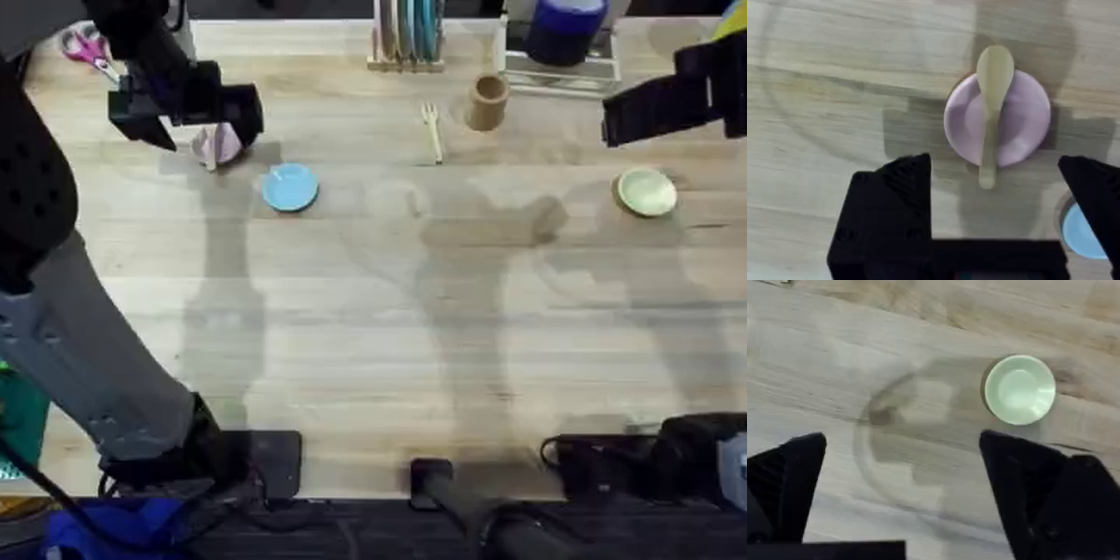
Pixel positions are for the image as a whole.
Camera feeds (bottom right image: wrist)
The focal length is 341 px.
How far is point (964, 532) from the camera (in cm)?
41.7
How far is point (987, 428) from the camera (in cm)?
40.3
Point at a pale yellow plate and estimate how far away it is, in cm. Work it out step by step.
Position in the image: (1019, 389)
Edge pixels: (981, 390), (1056, 390)
Size in pixels = 1056 - 981 = 75 px
Actual size ~ 8.4 cm
Distance = focal length * actual size / size in pixels = 341 * 8.4 / 75 = 38.2 cm
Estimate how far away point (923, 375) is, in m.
0.400
